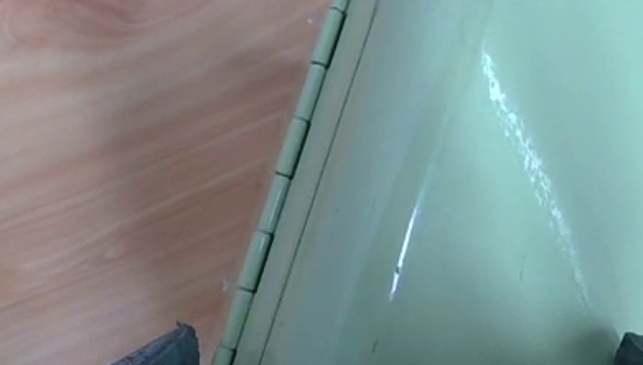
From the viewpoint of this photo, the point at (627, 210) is 14.0 centimetres away.
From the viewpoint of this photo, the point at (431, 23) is 13.3 centimetres away.
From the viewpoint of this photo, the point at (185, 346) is 14.0 centimetres away.
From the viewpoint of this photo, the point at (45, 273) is 30.9 centimetres away.
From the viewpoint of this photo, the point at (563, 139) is 13.7 centimetres away.
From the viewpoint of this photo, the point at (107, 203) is 31.5 centimetres away.
